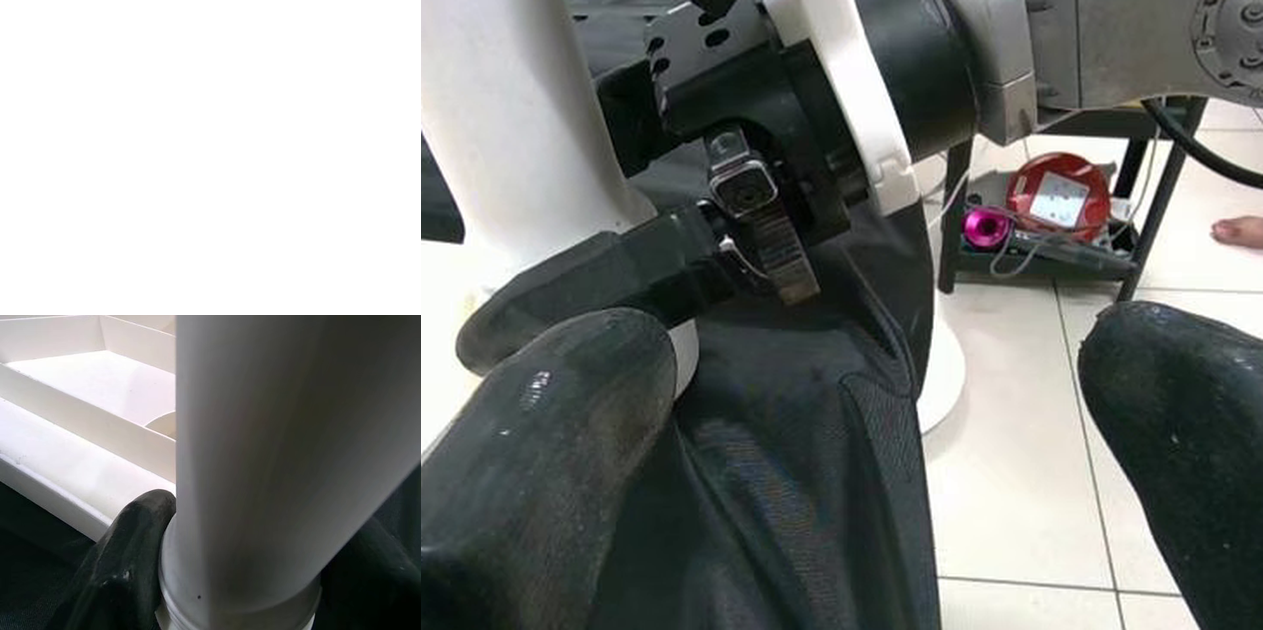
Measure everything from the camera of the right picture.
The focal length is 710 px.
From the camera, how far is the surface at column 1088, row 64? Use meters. 0.150 meters.
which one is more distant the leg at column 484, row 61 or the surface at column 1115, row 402 The leg at column 484, row 61.
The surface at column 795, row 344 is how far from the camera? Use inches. 8.6 inches.
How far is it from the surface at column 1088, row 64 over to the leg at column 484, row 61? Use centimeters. 12.3 centimeters.
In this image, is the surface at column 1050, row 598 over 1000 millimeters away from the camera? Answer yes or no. No.
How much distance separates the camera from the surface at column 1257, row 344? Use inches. 2.9 inches.
